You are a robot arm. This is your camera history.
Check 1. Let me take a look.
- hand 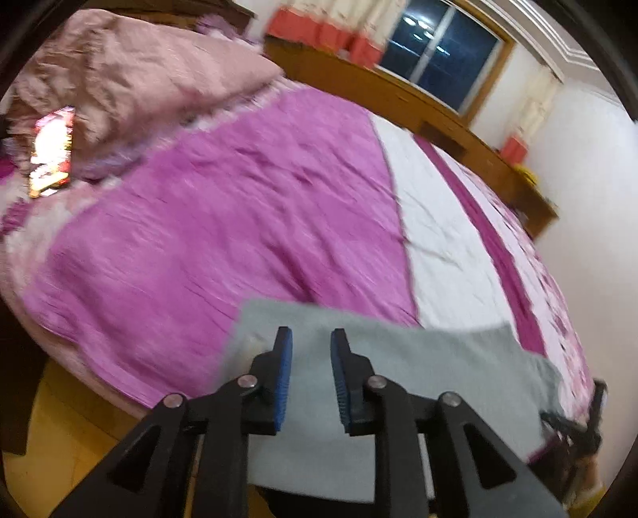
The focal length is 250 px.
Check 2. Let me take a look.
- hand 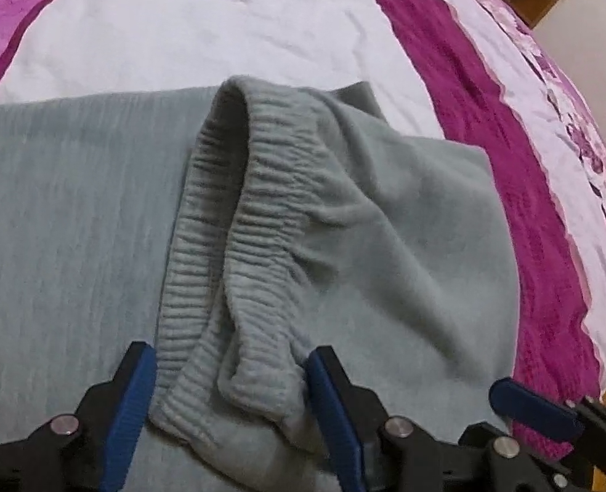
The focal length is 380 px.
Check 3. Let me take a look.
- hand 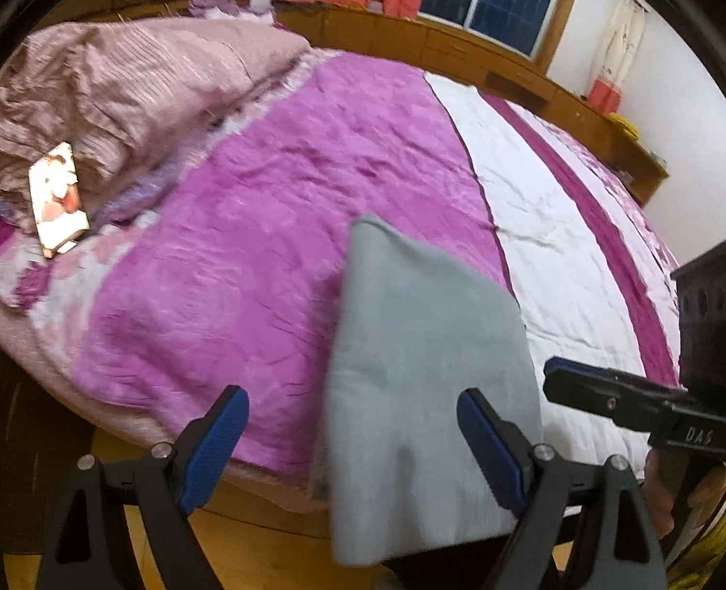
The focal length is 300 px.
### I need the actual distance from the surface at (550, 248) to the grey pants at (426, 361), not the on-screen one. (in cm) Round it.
A string stretched from the surface at (550, 248) to the grey pants at (426, 361) would measure 35 cm.

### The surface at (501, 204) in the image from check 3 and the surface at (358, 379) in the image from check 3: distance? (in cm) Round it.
The estimated distance from the surface at (358, 379) in the image from check 3 to the surface at (501, 204) in the image from check 3 is 40 cm.

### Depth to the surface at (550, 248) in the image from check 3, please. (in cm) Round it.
The range from the camera to the surface at (550, 248) in the image from check 3 is 38 cm.

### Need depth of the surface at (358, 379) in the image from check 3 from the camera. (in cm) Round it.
The camera depth at the surface at (358, 379) in the image from check 3 is 14 cm.

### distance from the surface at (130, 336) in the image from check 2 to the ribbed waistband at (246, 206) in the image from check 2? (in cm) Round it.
As the crow flies, the surface at (130, 336) in the image from check 2 to the ribbed waistband at (246, 206) in the image from check 2 is 6 cm.

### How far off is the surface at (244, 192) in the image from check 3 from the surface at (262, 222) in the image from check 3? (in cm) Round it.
distance from the surface at (262, 222) in the image from check 3 to the surface at (244, 192) in the image from check 3 is roughly 6 cm

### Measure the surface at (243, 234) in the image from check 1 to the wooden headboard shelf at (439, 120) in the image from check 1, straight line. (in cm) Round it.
The straight-line distance between the surface at (243, 234) in the image from check 1 and the wooden headboard shelf at (439, 120) in the image from check 1 is 248 cm.

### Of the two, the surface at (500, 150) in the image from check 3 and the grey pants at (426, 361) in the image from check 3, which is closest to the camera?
Between the surface at (500, 150) in the image from check 3 and the grey pants at (426, 361) in the image from check 3, the one that comes first in depth is the grey pants at (426, 361) in the image from check 3.

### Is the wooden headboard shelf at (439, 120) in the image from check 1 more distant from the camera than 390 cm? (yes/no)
no

